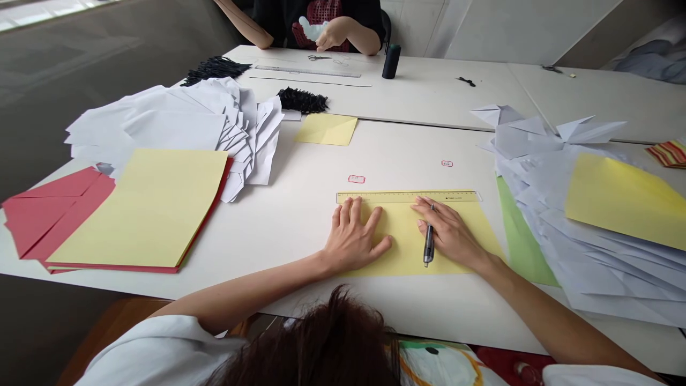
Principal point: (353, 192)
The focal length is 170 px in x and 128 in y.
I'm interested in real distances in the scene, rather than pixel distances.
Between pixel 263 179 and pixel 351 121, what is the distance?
12.77 inches

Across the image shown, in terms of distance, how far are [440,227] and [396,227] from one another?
7.7 cm

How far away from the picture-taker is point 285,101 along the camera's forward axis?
1.573 feet

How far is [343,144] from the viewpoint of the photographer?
444 mm

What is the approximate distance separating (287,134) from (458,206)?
0.488 metres

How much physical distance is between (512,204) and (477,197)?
2.90 inches

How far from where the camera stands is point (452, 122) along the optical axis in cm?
48.1

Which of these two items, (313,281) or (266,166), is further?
(266,166)

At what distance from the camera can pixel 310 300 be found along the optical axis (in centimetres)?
23.9

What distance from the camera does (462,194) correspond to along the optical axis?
0.374 metres

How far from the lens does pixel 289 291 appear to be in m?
0.236

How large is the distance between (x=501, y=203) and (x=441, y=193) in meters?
0.131

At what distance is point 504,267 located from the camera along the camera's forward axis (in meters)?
0.260

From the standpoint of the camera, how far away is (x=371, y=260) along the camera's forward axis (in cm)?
27.2

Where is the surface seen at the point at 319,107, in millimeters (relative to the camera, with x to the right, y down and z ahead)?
(-101, -336, 501)

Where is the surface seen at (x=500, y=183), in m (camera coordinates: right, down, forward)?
(0.340, -0.027, 0.392)

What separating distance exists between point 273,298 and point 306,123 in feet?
1.712

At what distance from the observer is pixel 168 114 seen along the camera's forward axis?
0.402 meters

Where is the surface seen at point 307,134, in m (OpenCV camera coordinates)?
(-0.126, -0.212, 0.464)
